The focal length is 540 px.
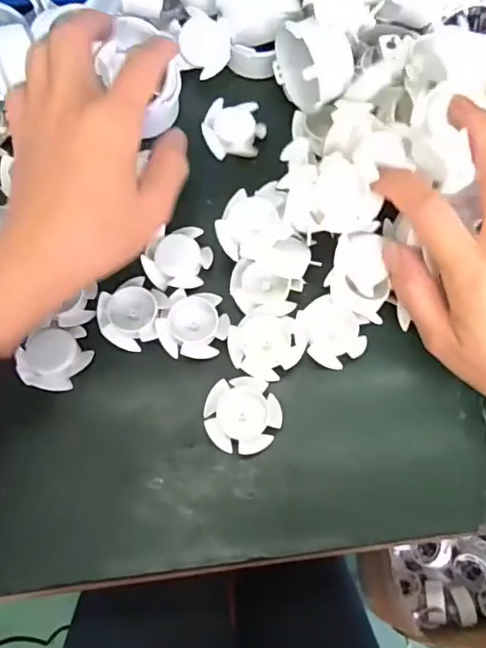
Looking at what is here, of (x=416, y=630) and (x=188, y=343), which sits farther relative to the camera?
(x=416, y=630)

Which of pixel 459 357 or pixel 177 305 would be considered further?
pixel 177 305

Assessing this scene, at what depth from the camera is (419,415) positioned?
0.31m

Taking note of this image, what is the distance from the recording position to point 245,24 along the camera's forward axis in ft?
1.12

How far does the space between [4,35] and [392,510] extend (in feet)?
1.16

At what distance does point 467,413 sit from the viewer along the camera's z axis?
1.001ft

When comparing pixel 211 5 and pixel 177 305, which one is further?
pixel 211 5

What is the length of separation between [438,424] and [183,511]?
14.8cm

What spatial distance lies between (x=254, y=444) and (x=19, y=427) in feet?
0.43

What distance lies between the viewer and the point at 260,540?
284 millimetres

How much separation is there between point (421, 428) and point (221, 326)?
0.13 metres

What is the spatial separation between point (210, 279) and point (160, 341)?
5.3 cm

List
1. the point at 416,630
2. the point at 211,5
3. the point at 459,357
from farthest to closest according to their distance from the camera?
1. the point at 416,630
2. the point at 211,5
3. the point at 459,357

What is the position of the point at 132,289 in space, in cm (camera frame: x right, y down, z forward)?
(-6.5, -2.0, 31.7)

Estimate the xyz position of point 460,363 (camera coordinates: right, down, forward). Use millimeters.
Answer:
(111, 20, 279)

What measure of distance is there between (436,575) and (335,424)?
62.7 cm

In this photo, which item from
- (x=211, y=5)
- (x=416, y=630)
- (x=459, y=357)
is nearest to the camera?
(x=459, y=357)

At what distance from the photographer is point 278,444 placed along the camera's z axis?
29.9 centimetres

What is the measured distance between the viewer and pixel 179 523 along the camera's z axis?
284mm

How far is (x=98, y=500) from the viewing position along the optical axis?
29.4 cm

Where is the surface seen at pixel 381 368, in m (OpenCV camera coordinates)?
(0.079, 0.025, 0.311)

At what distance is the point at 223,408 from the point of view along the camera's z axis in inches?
11.51

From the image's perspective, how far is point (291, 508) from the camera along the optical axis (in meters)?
0.29
